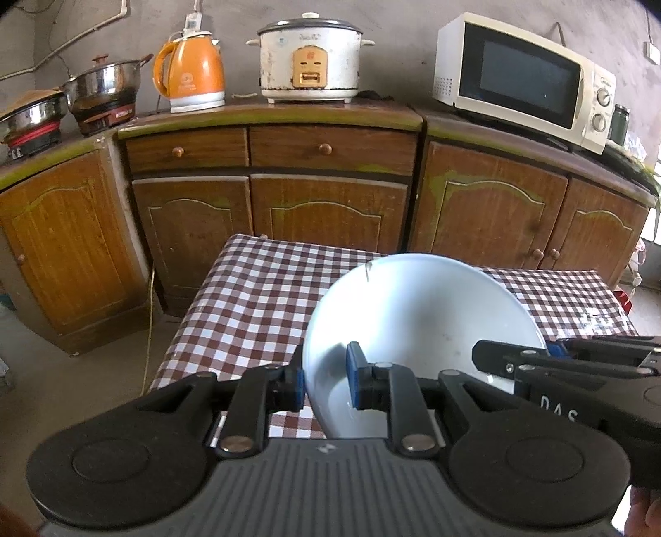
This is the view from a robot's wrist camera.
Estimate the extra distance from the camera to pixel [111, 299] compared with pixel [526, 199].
8.9 inches.

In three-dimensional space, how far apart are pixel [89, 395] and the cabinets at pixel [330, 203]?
37.7 inches.

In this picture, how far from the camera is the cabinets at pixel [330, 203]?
27.4 inches.

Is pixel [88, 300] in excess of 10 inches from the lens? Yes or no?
Yes.

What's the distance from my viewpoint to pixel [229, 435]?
2.5 inches.

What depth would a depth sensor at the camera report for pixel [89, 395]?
28.3 inches.

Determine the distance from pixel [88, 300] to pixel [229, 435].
40.4 inches.

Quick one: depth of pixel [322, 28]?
20.9 inches.

